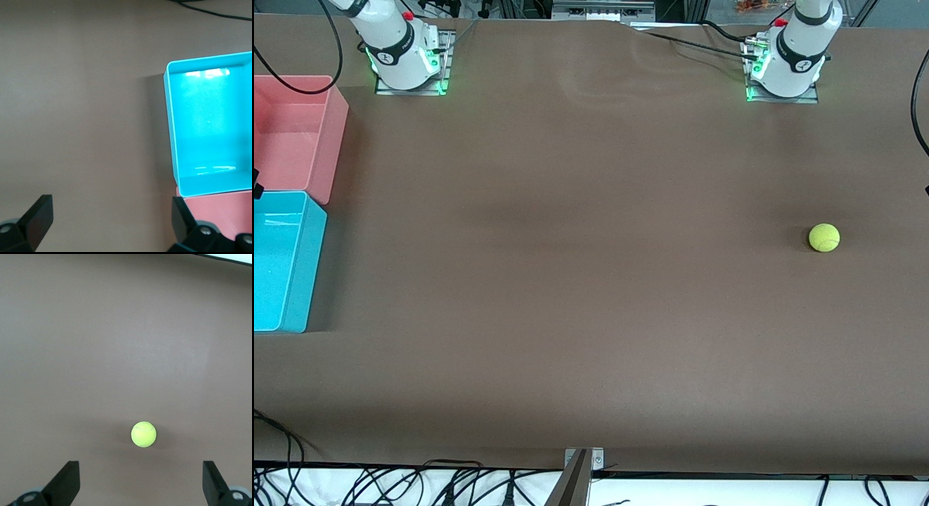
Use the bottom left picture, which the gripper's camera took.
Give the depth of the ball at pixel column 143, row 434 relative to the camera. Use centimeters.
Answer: 53.8 centimeters
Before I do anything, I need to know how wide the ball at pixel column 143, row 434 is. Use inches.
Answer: 2.7 inches
